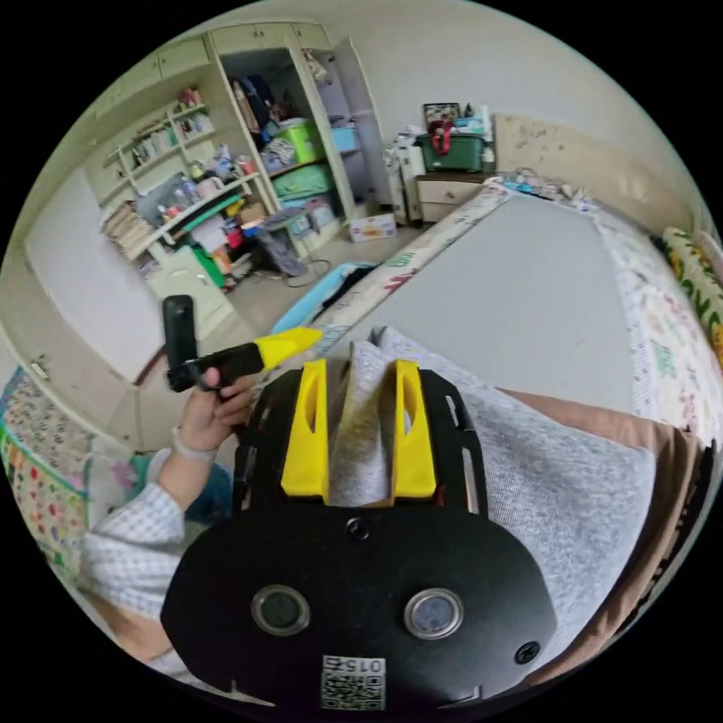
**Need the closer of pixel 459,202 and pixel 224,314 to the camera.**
pixel 459,202

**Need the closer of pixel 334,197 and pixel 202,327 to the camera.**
pixel 202,327

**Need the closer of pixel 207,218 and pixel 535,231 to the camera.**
pixel 535,231

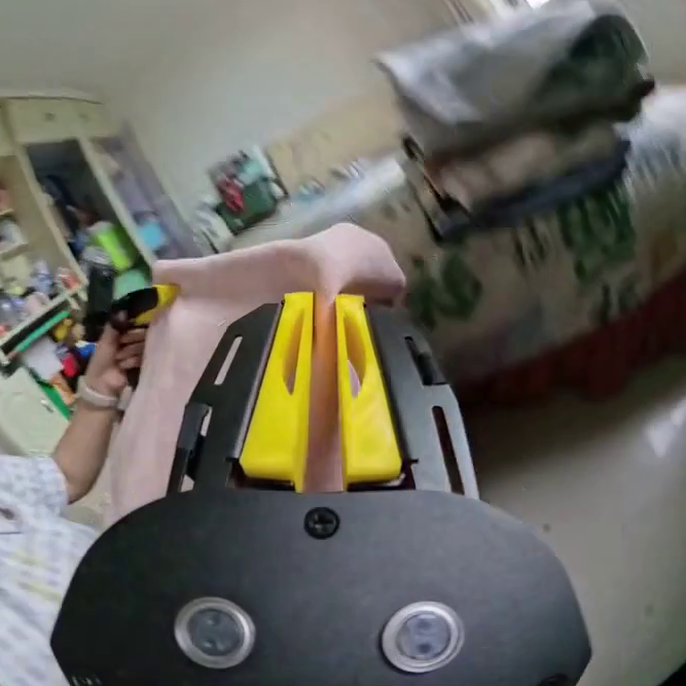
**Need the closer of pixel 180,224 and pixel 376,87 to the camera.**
pixel 376,87

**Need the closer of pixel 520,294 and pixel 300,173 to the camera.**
pixel 520,294

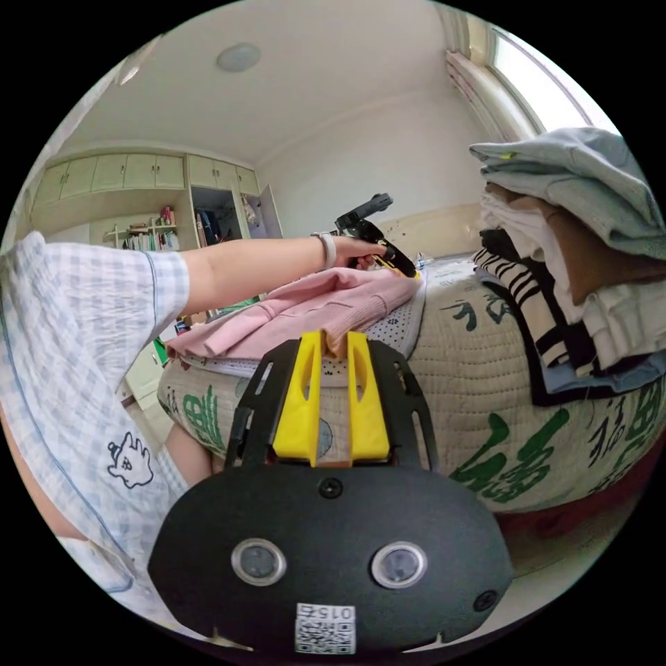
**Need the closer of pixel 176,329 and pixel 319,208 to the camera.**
pixel 176,329

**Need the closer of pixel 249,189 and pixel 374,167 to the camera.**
pixel 374,167

